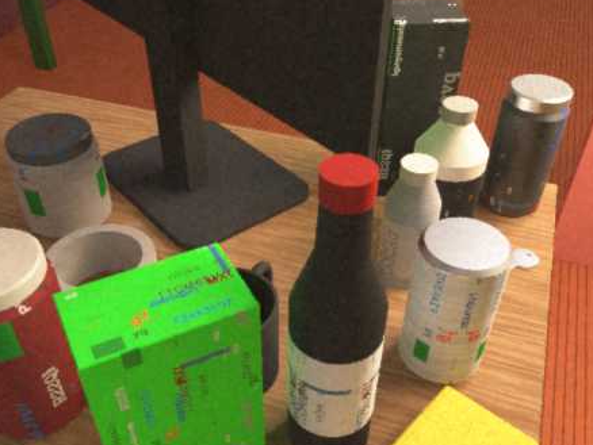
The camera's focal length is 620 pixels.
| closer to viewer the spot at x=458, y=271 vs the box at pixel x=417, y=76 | The spot at x=458, y=271 |
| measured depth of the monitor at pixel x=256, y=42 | 518 mm |
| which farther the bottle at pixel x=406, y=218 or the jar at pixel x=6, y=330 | The bottle |
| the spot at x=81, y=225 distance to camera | 623 mm |
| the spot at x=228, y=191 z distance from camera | 683 mm |
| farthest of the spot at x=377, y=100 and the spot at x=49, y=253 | The spot at x=49, y=253 |
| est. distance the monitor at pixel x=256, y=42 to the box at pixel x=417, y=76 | 176 mm |
